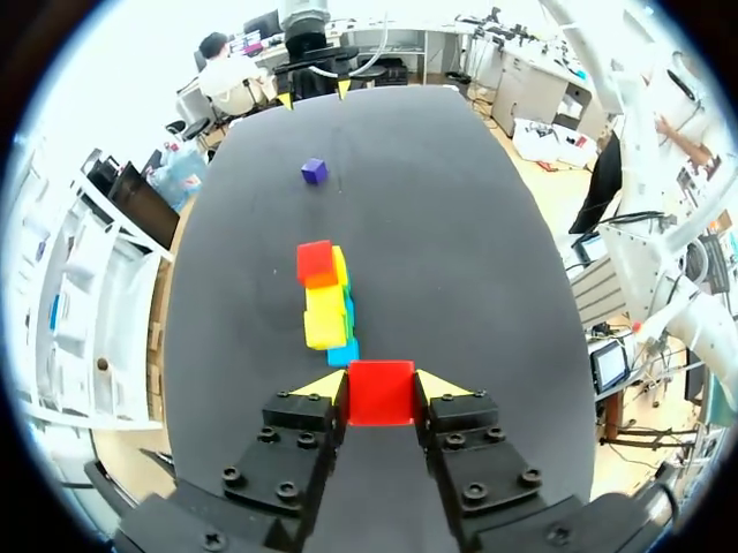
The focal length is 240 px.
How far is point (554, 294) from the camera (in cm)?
29.3
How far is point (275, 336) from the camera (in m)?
0.291
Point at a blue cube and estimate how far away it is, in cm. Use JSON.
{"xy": [339, 356], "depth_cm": 25.0}
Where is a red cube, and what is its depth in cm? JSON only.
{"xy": [381, 385], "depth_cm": 10.6}
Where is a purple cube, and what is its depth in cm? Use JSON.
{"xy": [314, 169], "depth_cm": 36.0}
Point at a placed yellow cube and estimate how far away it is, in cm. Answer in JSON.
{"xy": [324, 325], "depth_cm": 20.5}
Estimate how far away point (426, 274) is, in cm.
31.5
